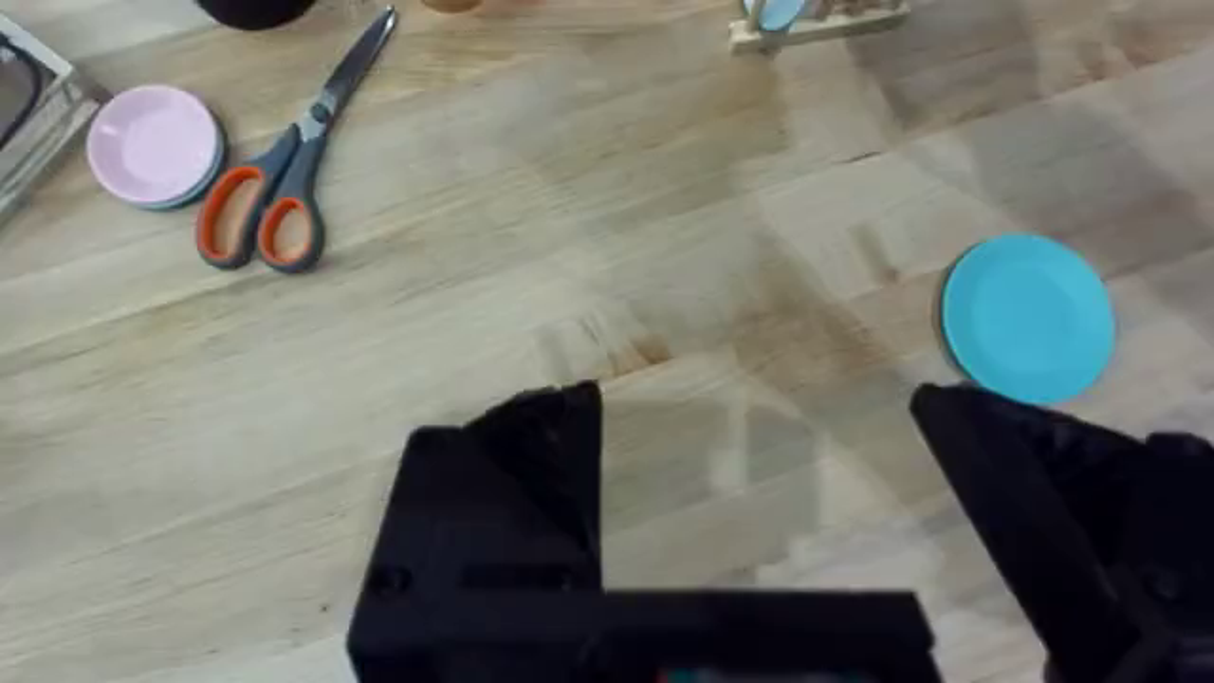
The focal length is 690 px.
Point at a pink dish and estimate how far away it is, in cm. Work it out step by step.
Position in the image: (154, 145)
Opposite edges: (105, 105), (207, 187)
Span in the image = sqrt((207 - 105)**2 + (187 - 105)**2) = 131 px
True span ~ 8.5 cm
Distance = focal length * true span / span in the image = 690 * 8.5 / 131 = 44.8 cm
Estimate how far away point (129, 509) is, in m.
0.420
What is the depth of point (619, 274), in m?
0.457
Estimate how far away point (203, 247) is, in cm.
43.5
